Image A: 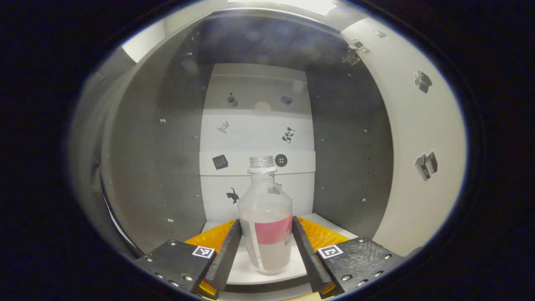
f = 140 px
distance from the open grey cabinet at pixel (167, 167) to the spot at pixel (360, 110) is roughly 41.2 cm
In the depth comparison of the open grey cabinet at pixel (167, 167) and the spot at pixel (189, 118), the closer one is the open grey cabinet at pixel (167, 167).
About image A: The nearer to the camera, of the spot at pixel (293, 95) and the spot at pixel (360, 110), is the spot at pixel (360, 110).
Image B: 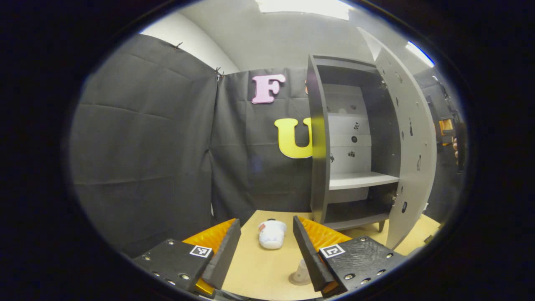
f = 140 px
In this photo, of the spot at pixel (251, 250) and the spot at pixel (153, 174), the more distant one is the spot at pixel (153, 174).
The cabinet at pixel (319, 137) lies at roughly 55.4 cm from the camera.
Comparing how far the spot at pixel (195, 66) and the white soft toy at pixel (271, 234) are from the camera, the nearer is the white soft toy at pixel (271, 234).
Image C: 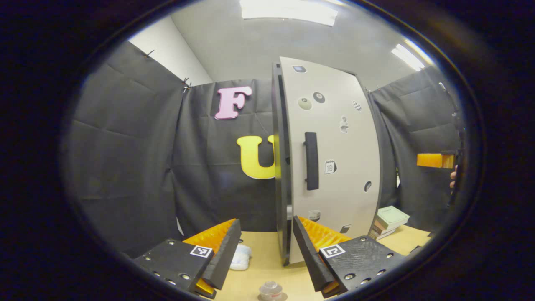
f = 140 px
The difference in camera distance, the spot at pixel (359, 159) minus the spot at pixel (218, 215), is -45.2 cm.
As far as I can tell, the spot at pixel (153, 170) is 65.4 cm from the camera.
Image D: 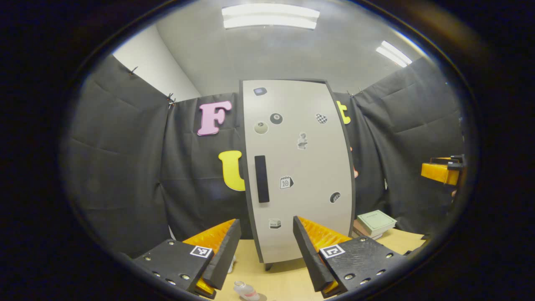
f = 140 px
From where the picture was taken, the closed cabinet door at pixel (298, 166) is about 44.8 cm away.
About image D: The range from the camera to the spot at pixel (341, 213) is 40.1 cm.
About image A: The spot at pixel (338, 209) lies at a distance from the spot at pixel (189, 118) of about 47.5 cm.
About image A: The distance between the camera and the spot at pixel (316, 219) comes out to 37.0 cm.
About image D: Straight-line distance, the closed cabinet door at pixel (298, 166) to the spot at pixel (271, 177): 10.5 cm.
